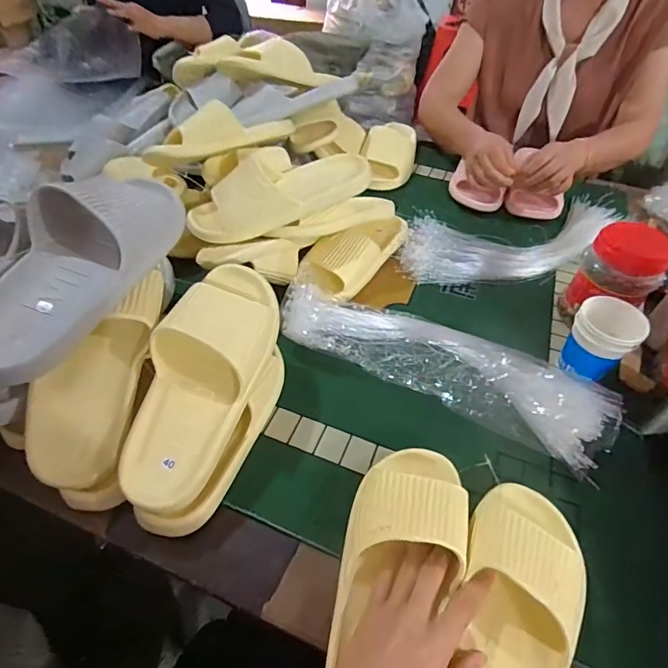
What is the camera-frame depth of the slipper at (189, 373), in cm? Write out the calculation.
Edges: (247, 267), (133, 506)
Physical span parallel to the image plane ≈ 26.1 cm
Apparent span = √((247 - 133)² + (506 - 267)²) = 265 px
Focal length ≈ 440 px
Depth = focal length · physical span / apparent span = 440 · 26.1 / 265 = 43.3 cm
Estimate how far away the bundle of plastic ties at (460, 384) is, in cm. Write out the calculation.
Edges: (288, 287), (614, 442)
Physical span parallel to the image plane ≈ 43.9 cm
Apparent span = √((614 - 288)² + (442 - 287)²) = 361 px
Depth = focal length · physical span / apparent span = 440 · 43.9 / 361 = 53.5 cm
